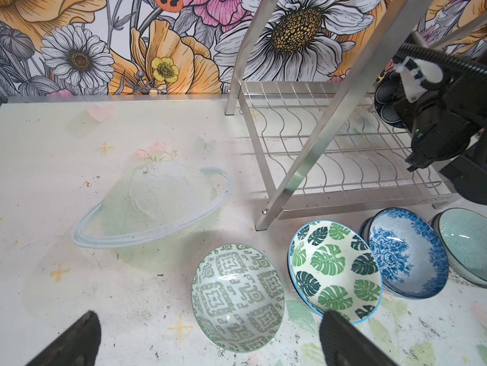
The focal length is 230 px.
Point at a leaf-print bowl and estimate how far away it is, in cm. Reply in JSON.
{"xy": [331, 263], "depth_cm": 34.4}
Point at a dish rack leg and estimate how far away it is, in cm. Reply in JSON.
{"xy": [403, 13], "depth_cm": 13.7}
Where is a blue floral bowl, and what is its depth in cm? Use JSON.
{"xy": [408, 250], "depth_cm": 36.1}
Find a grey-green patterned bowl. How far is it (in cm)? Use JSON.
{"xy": [236, 288], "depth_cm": 33.1}
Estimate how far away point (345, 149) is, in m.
0.51
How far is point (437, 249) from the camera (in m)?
0.33
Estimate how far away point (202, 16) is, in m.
0.43
